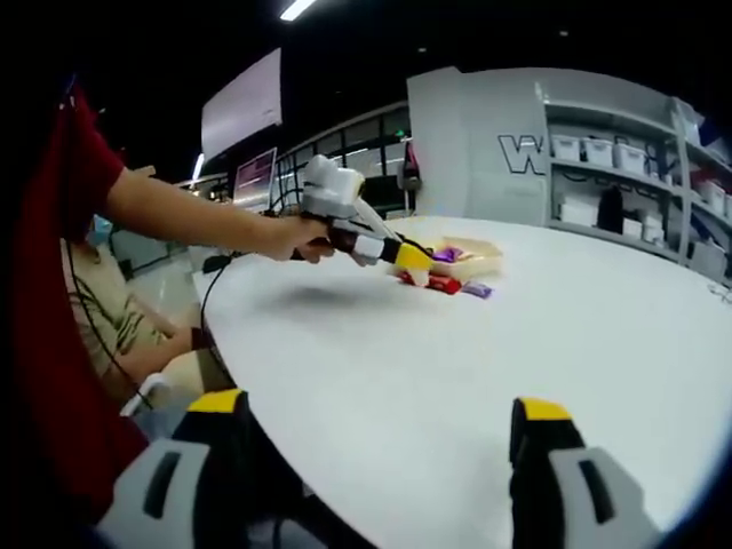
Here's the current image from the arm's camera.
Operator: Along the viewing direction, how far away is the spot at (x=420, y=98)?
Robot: 2147 mm.
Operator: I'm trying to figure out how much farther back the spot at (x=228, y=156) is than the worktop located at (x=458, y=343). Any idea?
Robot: It's 577 mm deeper.
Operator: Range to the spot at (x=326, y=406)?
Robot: Around 150 mm.
